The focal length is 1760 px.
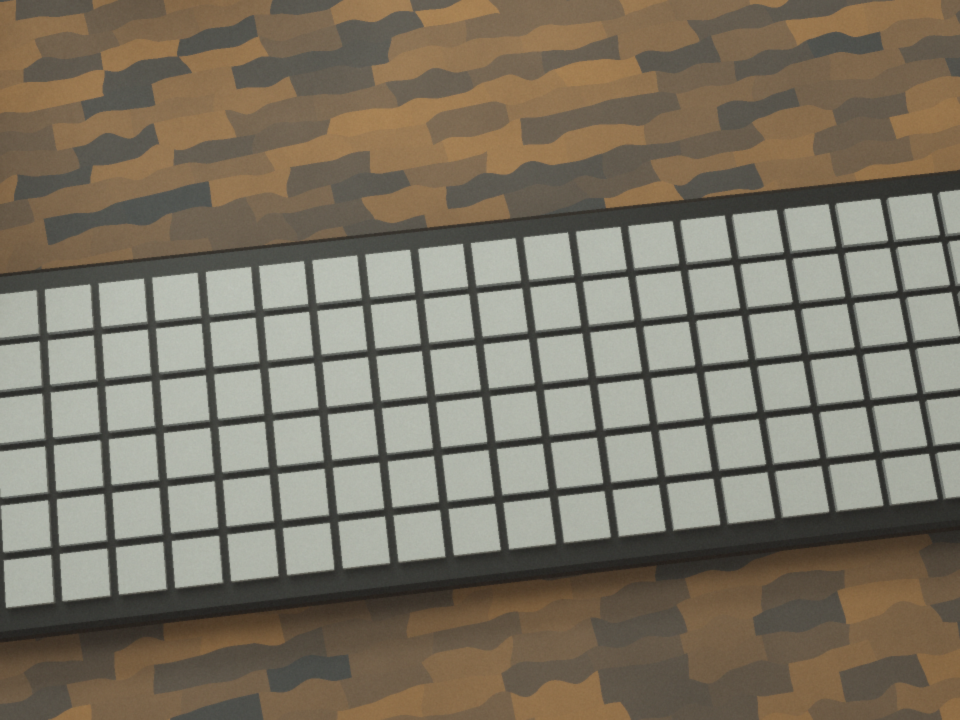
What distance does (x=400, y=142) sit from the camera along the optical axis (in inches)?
25.88

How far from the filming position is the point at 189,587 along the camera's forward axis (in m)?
0.598

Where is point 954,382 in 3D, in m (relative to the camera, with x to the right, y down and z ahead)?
(0.167, 0.008, 0.618)

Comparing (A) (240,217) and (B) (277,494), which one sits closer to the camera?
(B) (277,494)

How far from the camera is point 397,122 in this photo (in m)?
0.659

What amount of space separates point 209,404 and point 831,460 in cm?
21.8

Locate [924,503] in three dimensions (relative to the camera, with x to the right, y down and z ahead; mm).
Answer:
(154, 50, 609)

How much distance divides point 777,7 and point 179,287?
25.2cm

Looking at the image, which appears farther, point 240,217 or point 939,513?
point 240,217

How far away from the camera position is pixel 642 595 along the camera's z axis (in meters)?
0.613

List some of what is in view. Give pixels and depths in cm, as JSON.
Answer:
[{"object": "keyboard", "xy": [478, 404], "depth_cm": 61.3}]

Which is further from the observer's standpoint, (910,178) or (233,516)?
(910,178)

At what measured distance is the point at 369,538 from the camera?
60.0 cm

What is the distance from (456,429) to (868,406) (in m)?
0.145

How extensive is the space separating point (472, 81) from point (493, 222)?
63 millimetres

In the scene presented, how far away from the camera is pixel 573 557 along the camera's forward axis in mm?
602

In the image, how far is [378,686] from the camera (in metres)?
0.604

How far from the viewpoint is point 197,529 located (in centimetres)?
60.0
